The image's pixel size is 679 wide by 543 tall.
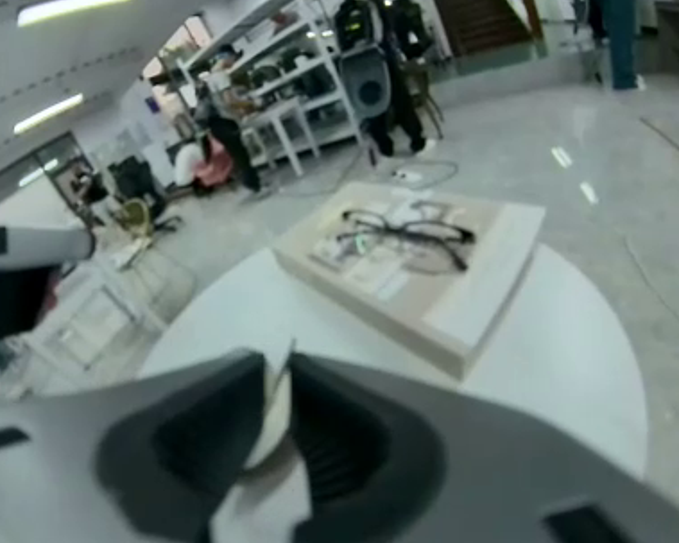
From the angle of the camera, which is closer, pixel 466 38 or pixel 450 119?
pixel 450 119

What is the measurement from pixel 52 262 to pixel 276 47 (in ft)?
11.561

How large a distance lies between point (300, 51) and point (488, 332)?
127.23 inches

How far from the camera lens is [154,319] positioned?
1.261 metres

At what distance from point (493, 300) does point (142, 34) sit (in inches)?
212.00

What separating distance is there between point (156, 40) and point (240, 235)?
4031 mm

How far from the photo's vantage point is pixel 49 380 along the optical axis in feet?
4.643

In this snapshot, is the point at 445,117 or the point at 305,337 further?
the point at 445,117

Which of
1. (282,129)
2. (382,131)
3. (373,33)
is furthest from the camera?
(282,129)

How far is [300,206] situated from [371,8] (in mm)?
1557

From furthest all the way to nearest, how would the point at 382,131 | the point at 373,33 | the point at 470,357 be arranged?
the point at 382,131, the point at 373,33, the point at 470,357

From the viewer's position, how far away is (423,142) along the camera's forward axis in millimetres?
1964

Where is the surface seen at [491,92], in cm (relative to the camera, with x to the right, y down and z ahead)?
(173.7, -180.0, 241.9)

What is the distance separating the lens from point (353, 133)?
274.6cm

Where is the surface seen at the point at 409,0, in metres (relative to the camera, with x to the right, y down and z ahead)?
(1.156, -3.424, 2.521)

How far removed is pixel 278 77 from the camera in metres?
2.604

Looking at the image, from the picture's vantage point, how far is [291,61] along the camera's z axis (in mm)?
2373

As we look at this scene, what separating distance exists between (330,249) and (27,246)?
27.6 cm

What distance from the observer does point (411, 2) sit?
253.9 cm

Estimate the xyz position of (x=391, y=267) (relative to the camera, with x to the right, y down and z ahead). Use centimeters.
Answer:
(4.7, -0.3, 24.9)

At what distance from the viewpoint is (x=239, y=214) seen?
100.66 inches

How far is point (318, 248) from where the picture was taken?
0.310 meters

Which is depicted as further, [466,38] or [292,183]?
[466,38]
